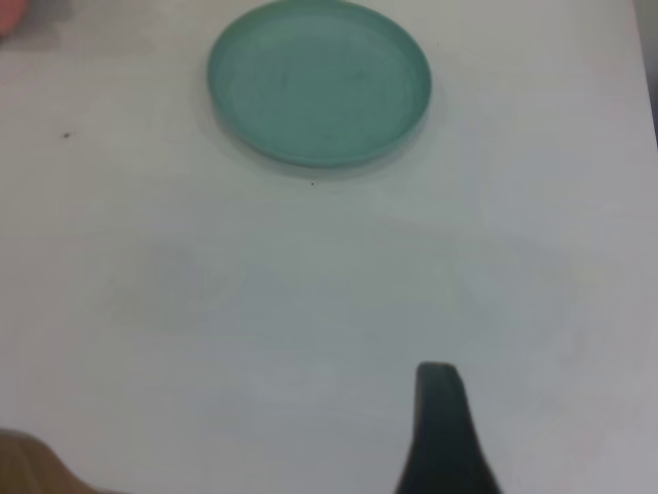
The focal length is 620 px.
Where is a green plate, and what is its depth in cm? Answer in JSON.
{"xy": [319, 83], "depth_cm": 58.1}
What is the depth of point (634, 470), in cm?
42.3
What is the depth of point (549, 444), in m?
0.429
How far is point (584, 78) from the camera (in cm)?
61.7
